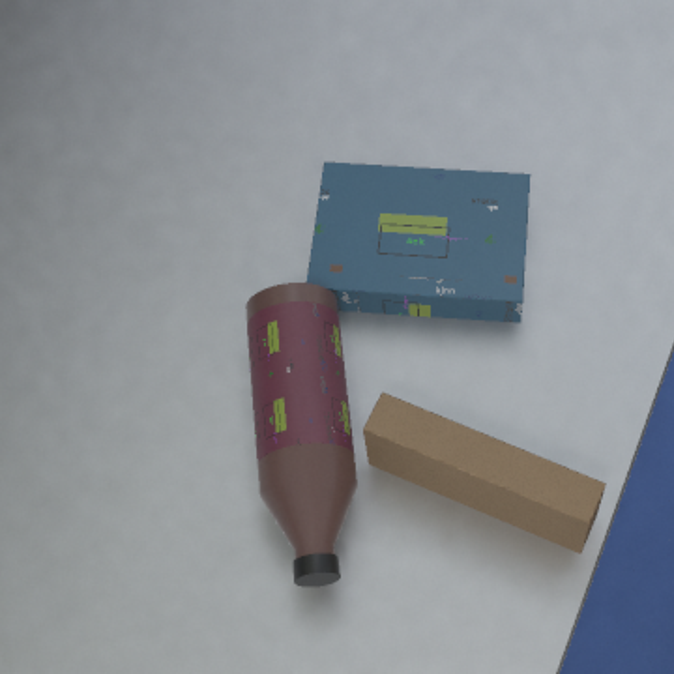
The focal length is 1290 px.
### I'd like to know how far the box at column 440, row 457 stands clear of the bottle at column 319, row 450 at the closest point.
0.8 centimetres

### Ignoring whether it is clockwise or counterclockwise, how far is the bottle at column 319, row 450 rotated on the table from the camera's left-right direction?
84 degrees

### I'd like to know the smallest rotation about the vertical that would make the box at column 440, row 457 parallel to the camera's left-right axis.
26 degrees

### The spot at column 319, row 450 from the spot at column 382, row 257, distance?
17.0 centimetres

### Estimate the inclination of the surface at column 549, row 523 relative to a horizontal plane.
90 degrees

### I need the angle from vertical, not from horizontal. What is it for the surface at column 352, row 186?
90 degrees

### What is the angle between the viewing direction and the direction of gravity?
27 degrees

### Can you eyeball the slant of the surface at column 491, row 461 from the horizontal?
0 degrees

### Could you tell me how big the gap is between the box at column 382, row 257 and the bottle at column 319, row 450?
0.8 centimetres

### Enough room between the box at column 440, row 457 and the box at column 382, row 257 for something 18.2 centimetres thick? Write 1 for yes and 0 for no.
0

